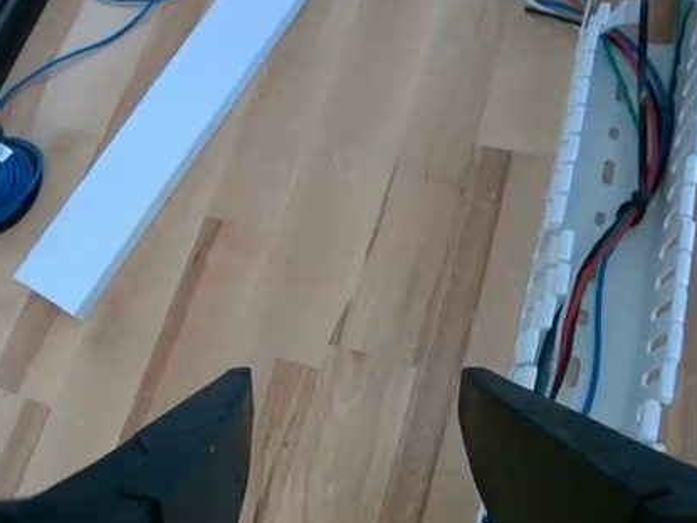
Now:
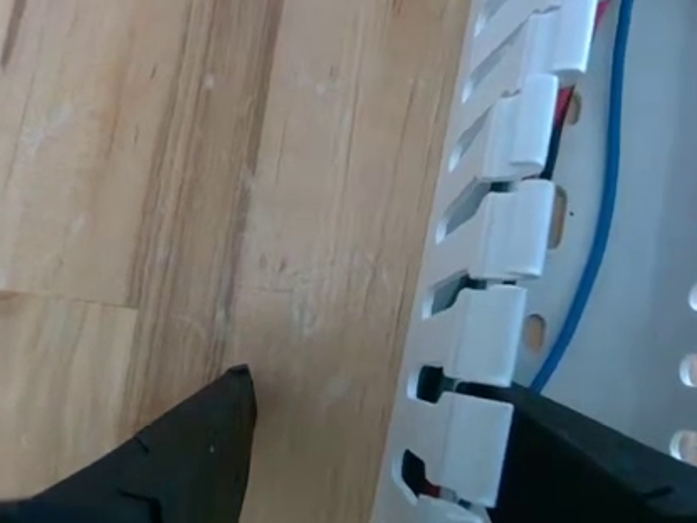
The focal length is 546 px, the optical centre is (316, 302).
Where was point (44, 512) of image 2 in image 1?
on the gripper
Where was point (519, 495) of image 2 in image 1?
on the gripper
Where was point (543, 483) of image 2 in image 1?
on the gripper
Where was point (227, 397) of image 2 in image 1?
on the gripper
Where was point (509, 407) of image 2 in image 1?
on the gripper
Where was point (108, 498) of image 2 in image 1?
on the gripper
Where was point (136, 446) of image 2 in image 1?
on the gripper
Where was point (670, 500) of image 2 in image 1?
on the gripper
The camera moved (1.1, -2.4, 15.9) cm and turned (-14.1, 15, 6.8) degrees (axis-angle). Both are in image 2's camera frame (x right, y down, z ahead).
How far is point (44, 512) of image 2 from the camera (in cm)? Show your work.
Match in image 1: it moves with the camera, so can't triangulate
Depth by eye ≈ 3.7 cm
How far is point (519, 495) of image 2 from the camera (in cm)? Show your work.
Match in image 1: it moves with the camera, so can't triangulate
Depth by eye ≈ 8.3 cm
